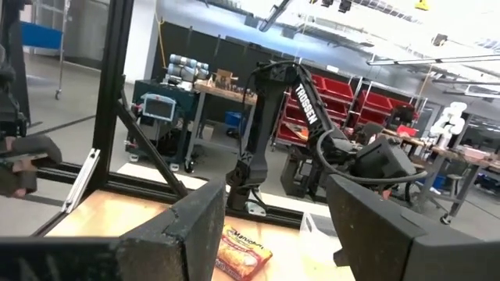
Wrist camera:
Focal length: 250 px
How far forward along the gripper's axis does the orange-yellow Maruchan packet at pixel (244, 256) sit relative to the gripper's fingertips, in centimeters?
28.0

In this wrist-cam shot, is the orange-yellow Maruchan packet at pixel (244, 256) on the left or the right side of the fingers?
left

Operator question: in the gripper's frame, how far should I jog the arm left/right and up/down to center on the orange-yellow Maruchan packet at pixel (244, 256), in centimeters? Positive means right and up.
-2.5, -31.9

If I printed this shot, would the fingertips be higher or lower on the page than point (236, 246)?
higher

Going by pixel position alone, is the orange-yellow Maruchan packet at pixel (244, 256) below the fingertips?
yes

